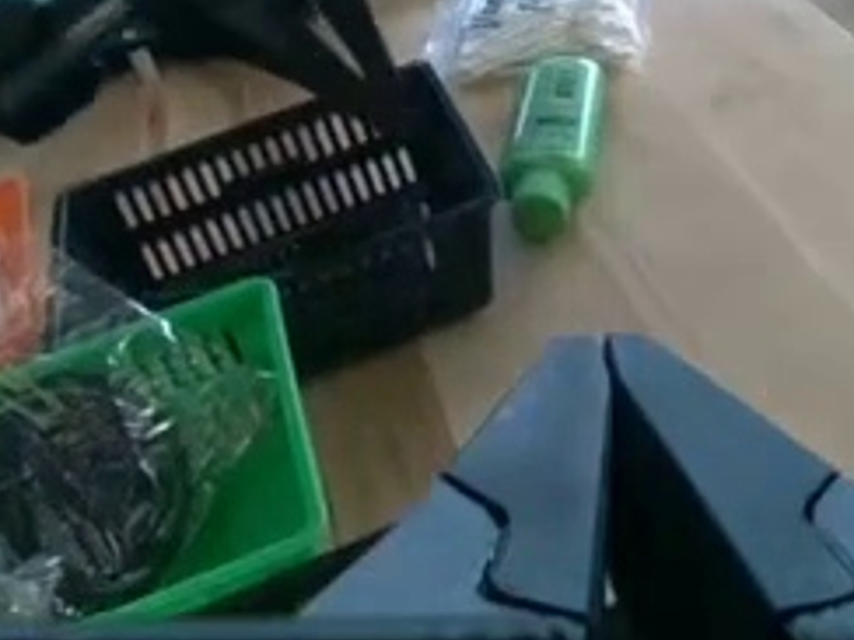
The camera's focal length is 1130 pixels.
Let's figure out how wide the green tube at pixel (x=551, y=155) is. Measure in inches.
1.4
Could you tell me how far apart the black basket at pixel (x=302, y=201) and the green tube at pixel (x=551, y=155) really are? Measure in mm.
105
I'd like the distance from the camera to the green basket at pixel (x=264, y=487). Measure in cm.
33.9
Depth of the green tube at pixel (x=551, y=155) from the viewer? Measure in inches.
17.2
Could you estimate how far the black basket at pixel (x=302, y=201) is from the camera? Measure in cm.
46.3
